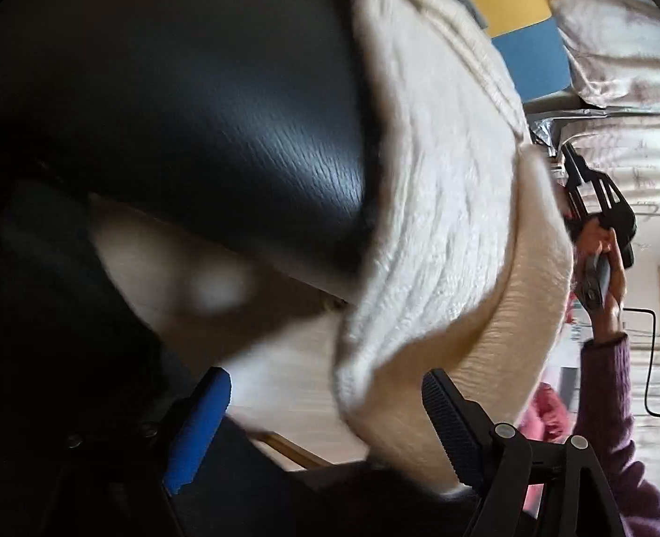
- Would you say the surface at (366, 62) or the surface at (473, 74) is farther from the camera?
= surface at (473, 74)
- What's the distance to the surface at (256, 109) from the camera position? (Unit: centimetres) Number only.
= 6.8
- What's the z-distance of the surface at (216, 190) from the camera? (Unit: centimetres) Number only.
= 7.1
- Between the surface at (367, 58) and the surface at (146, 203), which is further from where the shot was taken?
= surface at (367, 58)
